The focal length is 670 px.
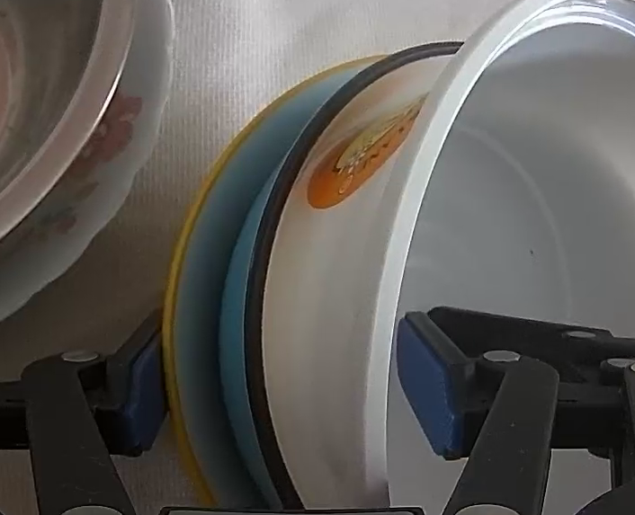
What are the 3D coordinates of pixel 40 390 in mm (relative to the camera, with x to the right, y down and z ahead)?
(-40, 20, 90)

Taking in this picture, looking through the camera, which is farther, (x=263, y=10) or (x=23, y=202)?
(x=263, y=10)

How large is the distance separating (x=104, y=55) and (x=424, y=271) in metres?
0.097

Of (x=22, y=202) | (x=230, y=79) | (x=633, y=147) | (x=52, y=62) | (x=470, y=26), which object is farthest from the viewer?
(x=470, y=26)

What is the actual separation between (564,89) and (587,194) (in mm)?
32

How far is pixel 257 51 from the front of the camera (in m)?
0.231

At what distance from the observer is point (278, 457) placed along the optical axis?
10.7 centimetres

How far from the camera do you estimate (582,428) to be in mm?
91

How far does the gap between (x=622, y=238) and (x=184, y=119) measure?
0.462ft

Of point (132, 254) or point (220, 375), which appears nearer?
point (220, 375)

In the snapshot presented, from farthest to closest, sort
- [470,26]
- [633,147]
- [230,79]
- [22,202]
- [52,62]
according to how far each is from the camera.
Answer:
[470,26]
[230,79]
[52,62]
[633,147]
[22,202]

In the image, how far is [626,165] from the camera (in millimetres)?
163

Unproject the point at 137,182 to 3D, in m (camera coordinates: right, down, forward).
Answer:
(-0.056, -0.023, 0.204)

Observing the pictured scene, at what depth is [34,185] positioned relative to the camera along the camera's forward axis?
13.8 cm

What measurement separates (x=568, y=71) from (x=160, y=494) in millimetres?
157

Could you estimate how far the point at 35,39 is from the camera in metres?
0.187

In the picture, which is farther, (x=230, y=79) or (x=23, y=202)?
(x=230, y=79)

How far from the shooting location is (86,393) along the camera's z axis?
9.8 cm

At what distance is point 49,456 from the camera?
75mm

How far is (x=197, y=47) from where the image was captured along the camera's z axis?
0.222 m

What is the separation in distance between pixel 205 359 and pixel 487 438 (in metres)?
0.053

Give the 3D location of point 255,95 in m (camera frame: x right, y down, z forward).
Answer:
(-0.021, -0.056, 0.226)
